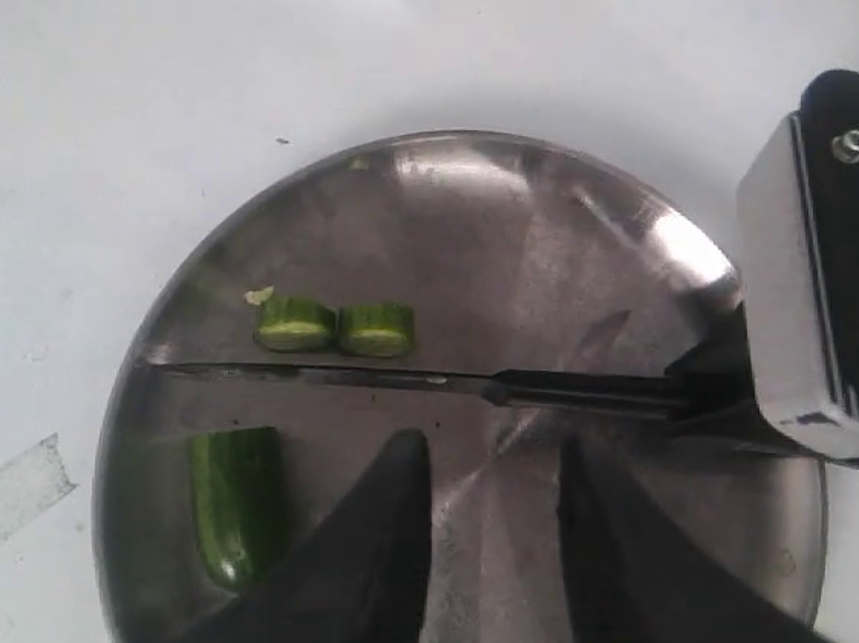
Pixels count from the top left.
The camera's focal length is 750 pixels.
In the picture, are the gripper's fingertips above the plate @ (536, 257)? No.
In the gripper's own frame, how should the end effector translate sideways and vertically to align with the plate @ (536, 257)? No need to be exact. 2 cm to the right, 3 cm down.
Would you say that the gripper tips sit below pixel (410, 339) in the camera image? Yes.
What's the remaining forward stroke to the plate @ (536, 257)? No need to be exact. ~19 cm.
